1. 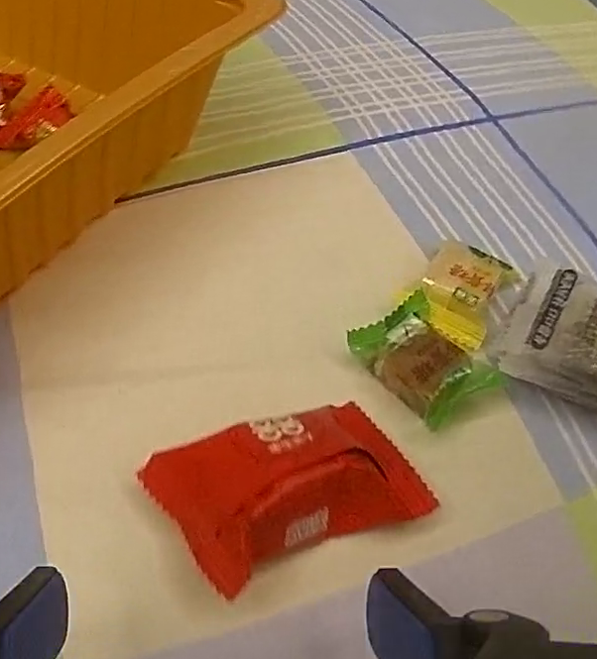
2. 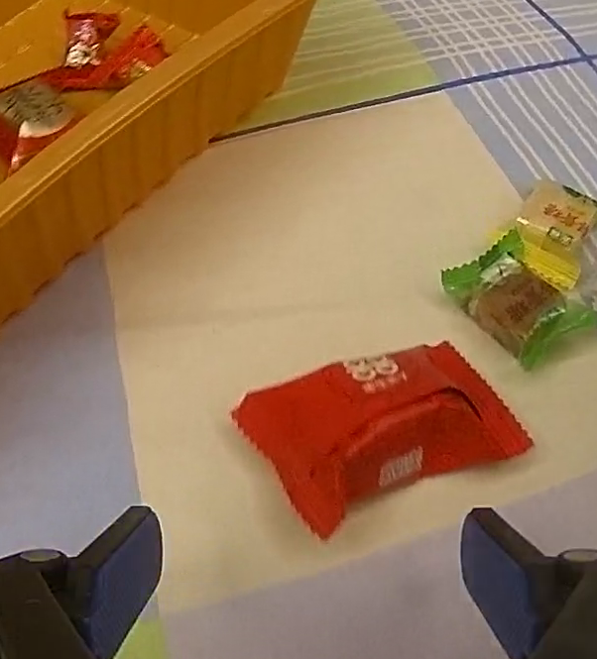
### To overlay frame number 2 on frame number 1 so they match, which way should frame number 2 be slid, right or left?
left

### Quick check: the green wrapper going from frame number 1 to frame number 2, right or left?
right

